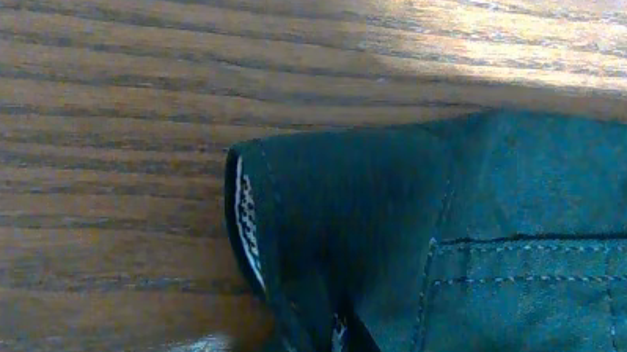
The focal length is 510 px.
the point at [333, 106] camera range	10.7 centimetres.
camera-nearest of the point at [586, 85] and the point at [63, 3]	The point at [63, 3].
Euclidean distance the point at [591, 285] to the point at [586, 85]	5.0 centimetres.
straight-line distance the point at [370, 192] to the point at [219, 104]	3.4 centimetres.
